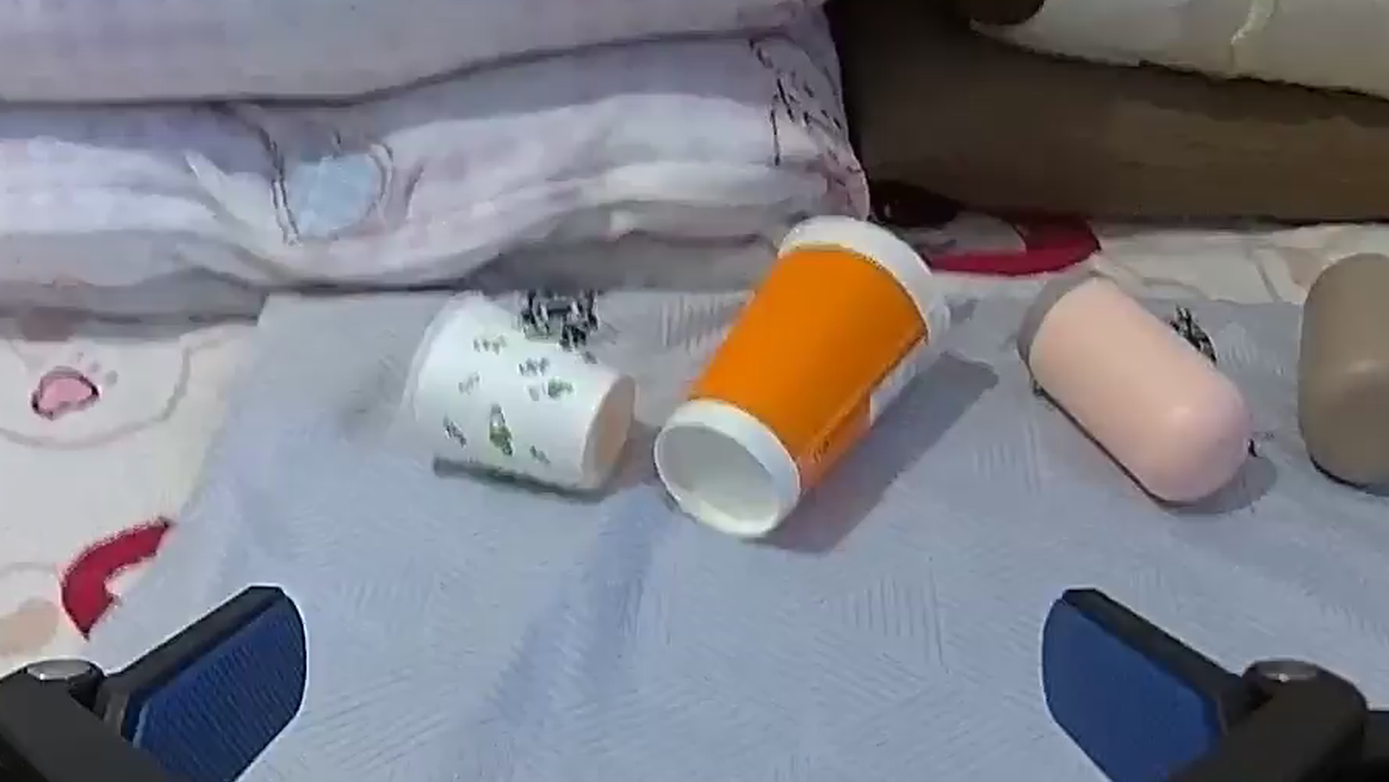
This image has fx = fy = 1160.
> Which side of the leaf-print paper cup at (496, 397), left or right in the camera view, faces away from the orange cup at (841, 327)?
left
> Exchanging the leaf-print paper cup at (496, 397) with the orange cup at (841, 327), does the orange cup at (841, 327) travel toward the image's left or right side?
left
